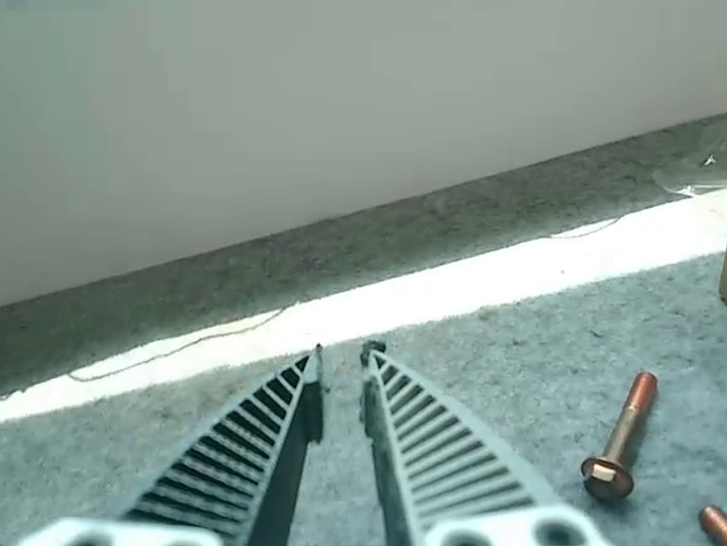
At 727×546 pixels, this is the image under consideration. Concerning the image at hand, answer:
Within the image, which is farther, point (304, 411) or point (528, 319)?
point (528, 319)

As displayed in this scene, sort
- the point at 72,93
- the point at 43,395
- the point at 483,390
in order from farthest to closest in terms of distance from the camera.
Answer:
the point at 72,93 > the point at 43,395 > the point at 483,390

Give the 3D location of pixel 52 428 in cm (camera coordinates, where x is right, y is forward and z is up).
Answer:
(-19.2, 34.9, -9.6)

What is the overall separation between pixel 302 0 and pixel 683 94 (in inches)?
13.16

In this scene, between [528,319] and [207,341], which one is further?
[207,341]

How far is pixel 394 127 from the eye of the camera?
46.8 centimetres

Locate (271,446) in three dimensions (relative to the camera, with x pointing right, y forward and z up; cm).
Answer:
(-1.6, 9.9, -3.0)

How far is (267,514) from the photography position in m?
0.089

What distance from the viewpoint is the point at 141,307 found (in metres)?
0.443

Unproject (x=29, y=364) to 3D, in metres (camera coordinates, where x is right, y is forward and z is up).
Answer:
(-0.242, 0.410, -0.066)

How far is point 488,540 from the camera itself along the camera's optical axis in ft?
0.228

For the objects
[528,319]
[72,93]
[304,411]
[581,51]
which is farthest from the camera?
[581,51]

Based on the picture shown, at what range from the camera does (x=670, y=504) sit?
0.782ft

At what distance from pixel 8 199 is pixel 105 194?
0.074 m

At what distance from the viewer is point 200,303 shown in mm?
430

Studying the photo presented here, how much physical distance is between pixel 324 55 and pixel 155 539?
40.8 centimetres

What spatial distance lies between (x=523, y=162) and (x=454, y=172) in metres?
0.063

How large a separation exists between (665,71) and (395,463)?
507mm

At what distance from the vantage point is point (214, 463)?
92 mm

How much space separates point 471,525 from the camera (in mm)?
71

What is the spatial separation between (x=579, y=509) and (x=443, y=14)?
34.8cm

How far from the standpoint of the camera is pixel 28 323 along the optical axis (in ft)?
1.498
